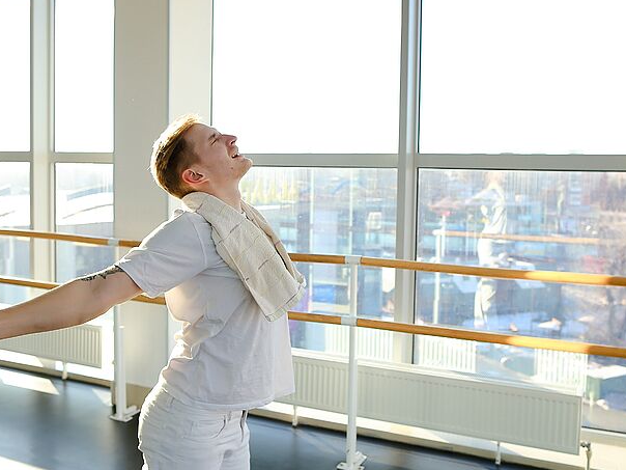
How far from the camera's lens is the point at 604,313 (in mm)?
3557

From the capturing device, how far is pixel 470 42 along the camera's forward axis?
3849 millimetres

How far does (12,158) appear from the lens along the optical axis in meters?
5.45

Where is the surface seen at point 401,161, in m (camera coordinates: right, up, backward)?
(0.47, 0.39, -4.00)

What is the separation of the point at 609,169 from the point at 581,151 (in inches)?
6.2

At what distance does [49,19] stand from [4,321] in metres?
4.52

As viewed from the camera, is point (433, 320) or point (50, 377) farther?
point (50, 377)

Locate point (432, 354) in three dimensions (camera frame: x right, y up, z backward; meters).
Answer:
(0.64, -0.64, -3.99)

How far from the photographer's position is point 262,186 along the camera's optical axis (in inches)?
176

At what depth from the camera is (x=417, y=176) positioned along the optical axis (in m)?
4.04

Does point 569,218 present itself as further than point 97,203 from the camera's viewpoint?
No

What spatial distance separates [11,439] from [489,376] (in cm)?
240

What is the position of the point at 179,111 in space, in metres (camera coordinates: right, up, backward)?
(-0.75, 0.70, -4.31)

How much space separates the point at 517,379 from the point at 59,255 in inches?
129

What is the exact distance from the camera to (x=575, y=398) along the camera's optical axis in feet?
10.4

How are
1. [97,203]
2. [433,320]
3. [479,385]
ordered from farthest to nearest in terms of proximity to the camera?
[97,203], [433,320], [479,385]

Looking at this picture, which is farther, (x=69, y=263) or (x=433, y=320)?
(x=69, y=263)

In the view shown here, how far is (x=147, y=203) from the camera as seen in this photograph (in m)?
4.32

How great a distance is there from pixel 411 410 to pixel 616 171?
147 cm

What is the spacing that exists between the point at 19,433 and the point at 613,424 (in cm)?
298

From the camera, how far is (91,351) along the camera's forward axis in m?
4.65

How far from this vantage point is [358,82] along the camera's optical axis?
415 cm

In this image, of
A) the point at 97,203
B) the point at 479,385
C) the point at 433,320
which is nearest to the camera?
the point at 479,385
